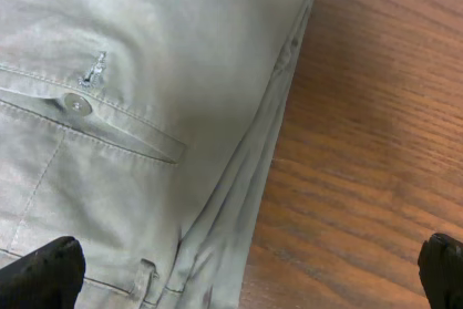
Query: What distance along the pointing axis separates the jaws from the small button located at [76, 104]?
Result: ~10.8 cm
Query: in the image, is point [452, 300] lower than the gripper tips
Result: yes
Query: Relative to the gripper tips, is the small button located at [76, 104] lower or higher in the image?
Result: higher
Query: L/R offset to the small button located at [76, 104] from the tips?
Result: 9.5 cm left
